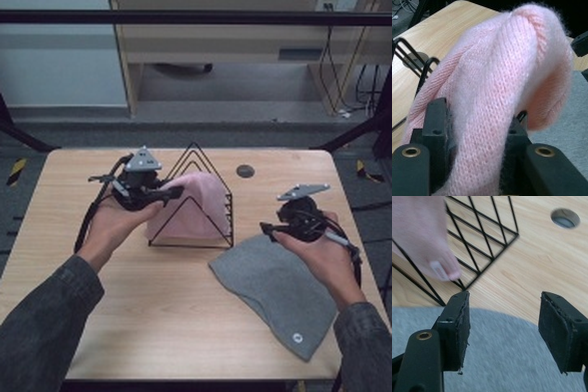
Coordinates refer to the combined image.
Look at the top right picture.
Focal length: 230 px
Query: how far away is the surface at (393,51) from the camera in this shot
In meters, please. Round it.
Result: 0.15
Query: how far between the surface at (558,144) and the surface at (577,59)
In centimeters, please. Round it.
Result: 20
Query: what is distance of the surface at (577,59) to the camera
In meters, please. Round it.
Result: 0.46
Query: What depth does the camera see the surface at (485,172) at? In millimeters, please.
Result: 76
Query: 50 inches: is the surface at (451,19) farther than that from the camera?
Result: No.
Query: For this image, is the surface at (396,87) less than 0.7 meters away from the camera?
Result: Yes.
